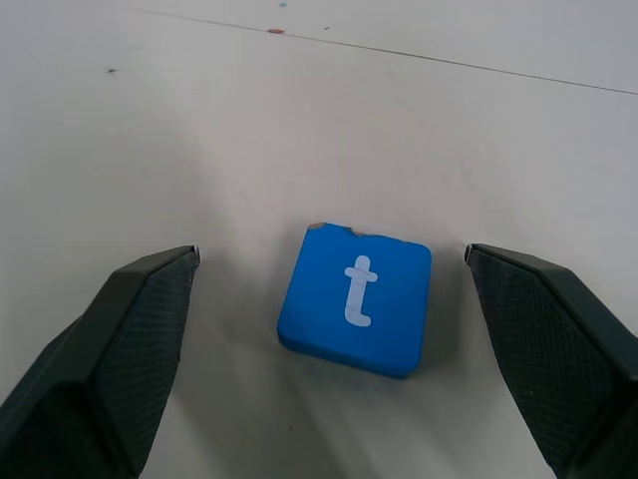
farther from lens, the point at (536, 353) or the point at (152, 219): point at (152, 219)
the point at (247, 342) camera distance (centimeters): 9.5
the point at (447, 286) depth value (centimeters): 10.5
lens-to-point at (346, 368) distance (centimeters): 9.3
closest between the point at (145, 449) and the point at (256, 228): point at (145, 449)
